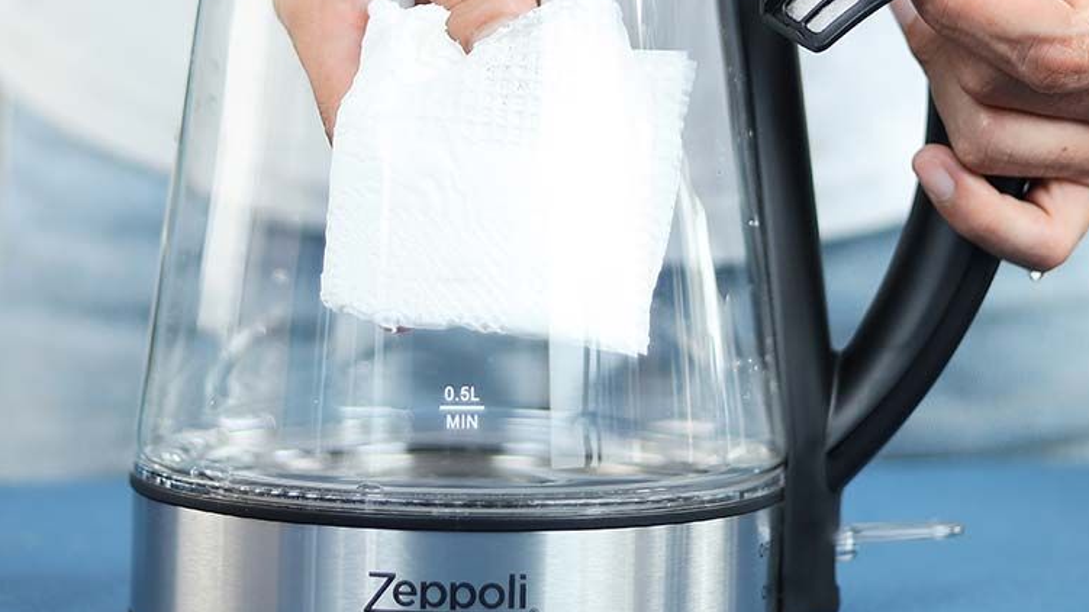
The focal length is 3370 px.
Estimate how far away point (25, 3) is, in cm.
128.4
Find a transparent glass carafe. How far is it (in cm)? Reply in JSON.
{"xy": [461, 224], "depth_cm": 83.2}
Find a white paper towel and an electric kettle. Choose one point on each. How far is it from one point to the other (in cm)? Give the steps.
White paper towel: at (505, 174), depth ≈ 83.4 cm
Electric kettle: at (522, 183), depth ≈ 83.4 cm
Offset across the image ≈ 0.5 cm
Depth offset = 83.4 − 83.4 = 0.0 cm
Total distance = √(offset across the image² + depth offset²) = √(0.5² + 0.0²) = 0.5 cm
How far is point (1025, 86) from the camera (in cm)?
89.4
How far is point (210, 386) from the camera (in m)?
0.92
